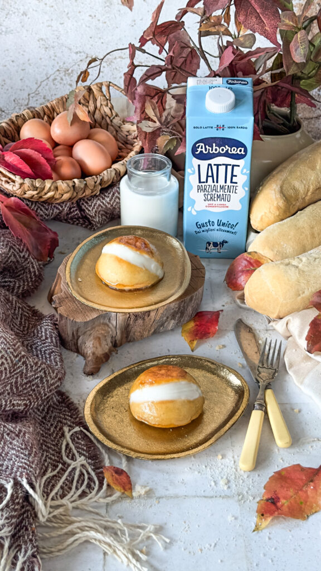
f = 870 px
Question: distance from camera to the arborea milk carton seen at [218, 165]?
Options: 0.95 metres | 0.35 metres | 0.58 metres
Answer: 0.95 metres

Question: Would the point at [195, 155] be more than 0.4 metres from the camera in this shot?
Options: Yes | No
Answer: Yes

Question: How far is the fork seen at [259, 405] away from the gold ceramic plate seen at [166, 439]?
Options: 0.39 metres | 0.81 metres | 0.19 metres | 0.09 metres
Answer: 0.09 metres

Question: Could you figure out which of the point at [199, 248] and the gold ceramic plate seen at [166, 439] is farther away?
Options: the point at [199, 248] | the gold ceramic plate seen at [166, 439]
Answer: the point at [199, 248]

Question: Estimate depth: the point at [5, 265].
Options: 0.93 metres | 0.62 metres
Answer: 0.93 metres

